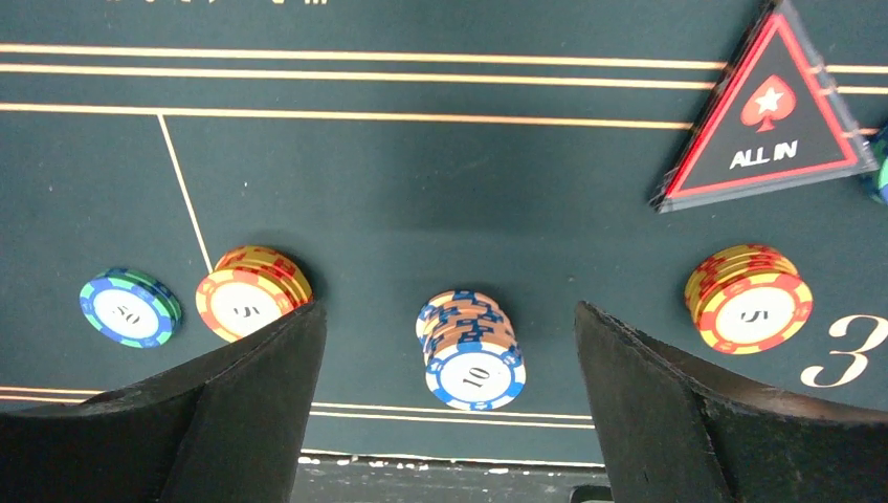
Question: Where's the red-black triangular marker relative to the claw, left or right? Format: JSON
Answer: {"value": "right"}

Question: How much approach distance remains between the fingertips and the red-black triangular marker? I need it in m. Format: JSON
Answer: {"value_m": 0.044}

